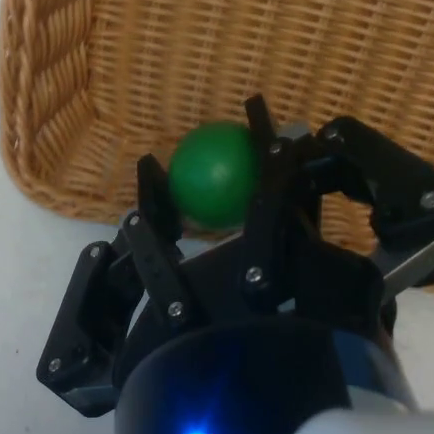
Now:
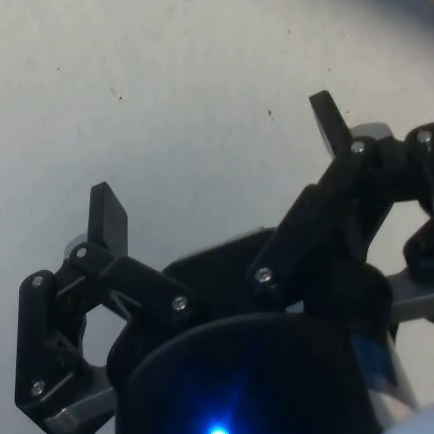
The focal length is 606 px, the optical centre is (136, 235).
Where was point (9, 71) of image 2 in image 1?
out of view
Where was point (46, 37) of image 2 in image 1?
out of view
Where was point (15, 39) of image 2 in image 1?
out of view
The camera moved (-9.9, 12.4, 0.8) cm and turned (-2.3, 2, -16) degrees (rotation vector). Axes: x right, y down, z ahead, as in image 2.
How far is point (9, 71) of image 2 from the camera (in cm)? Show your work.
Match in image 1: out of view, so can't triangulate
Estimated depth ≈ 40.4 cm
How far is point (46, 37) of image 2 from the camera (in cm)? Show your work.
Match in image 1: out of view, so can't triangulate
Estimated depth ≈ 39.0 cm
